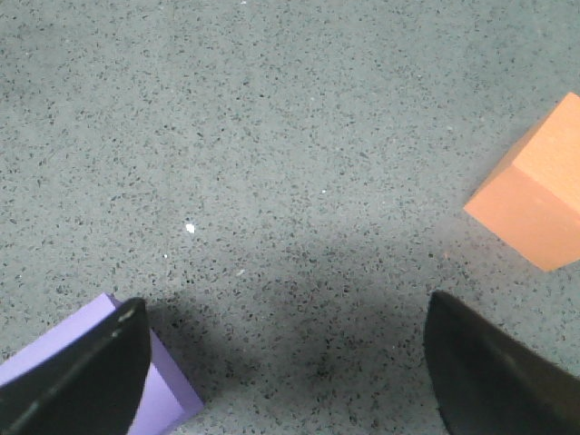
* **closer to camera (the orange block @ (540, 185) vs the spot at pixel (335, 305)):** The orange block @ (540, 185)
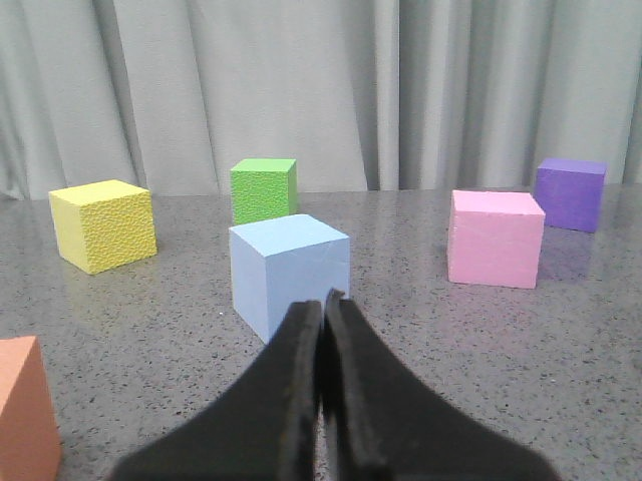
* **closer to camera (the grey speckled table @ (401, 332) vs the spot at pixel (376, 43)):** The grey speckled table @ (401, 332)
